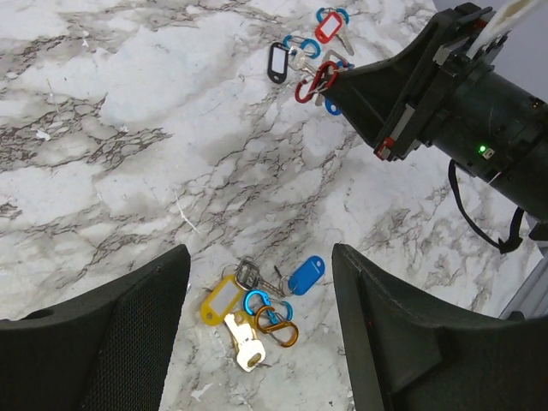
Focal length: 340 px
Prompt: which one is more distant the blue tag at (309, 273) or the blue clip at (347, 17)
Tell me briefly.
Response: The more distant is the blue clip.

Prompt: Can the hand, opened 5 cm, get around the blue tag at (309, 273)? Answer yes or no.
Response: Yes.

Prompt: how wide would u say the yellow tag at (227, 293) is
Tell me briefly.
Response: I'd put it at 2.2 cm.

Prompt: Quick question, how long is the yellow tag at (227, 293)? Tell me briefly.
Response: Looks like 4.0 cm.

